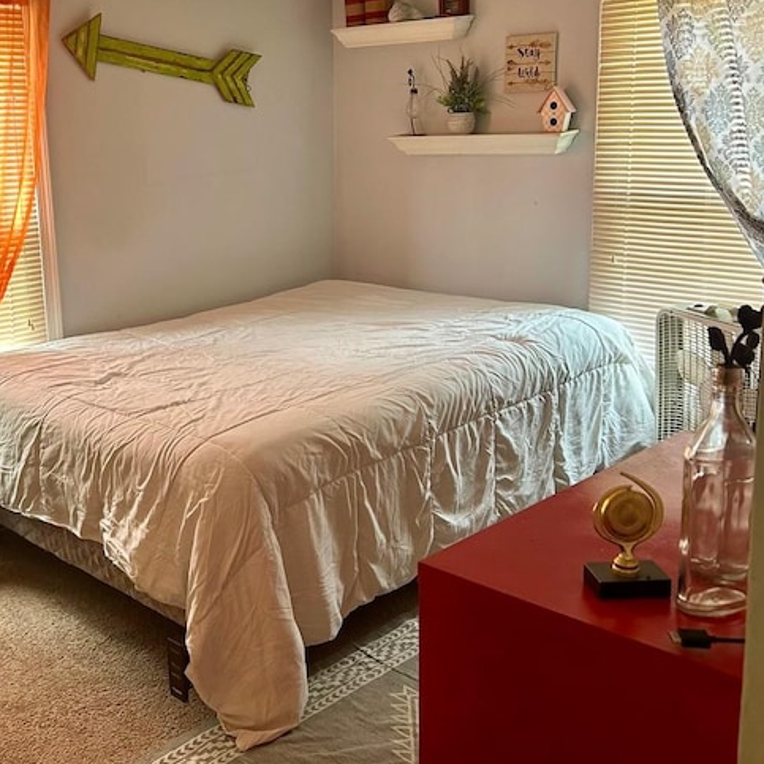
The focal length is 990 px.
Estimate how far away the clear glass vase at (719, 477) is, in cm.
121.5
